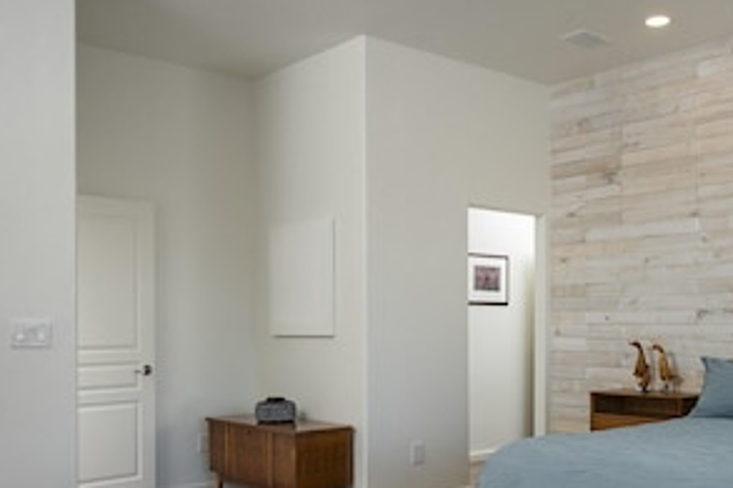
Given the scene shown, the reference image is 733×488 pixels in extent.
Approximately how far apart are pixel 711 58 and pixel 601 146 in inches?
37.8

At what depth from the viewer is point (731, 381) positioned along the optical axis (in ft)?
14.3

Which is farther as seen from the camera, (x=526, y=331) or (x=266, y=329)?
(x=526, y=331)

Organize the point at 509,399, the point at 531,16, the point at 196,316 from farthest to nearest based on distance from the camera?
the point at 509,399, the point at 196,316, the point at 531,16

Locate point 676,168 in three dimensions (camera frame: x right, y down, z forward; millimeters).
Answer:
(2048, -493, 5441)

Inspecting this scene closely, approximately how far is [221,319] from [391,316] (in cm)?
143

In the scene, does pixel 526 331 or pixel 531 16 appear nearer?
pixel 531 16

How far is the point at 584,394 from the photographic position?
5898mm

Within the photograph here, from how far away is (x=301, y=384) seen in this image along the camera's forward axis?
5743 millimetres

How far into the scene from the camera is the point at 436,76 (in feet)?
18.7

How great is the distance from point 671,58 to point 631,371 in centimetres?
210

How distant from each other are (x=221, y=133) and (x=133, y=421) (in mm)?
2098

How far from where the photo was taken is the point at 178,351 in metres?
5.90

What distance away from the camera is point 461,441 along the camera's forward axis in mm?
5573

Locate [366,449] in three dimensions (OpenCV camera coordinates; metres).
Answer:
(0.01, 1.26, 5.11)

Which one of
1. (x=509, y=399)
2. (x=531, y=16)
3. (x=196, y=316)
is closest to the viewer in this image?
(x=531, y=16)

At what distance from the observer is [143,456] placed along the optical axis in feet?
18.3

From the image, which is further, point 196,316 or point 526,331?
point 526,331

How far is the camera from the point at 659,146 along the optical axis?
5554 millimetres

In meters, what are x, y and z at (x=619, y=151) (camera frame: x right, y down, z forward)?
(1.77, -0.64, 5.81)

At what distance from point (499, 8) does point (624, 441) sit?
258cm

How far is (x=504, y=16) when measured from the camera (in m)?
4.95

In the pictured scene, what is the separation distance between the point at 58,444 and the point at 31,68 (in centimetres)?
173
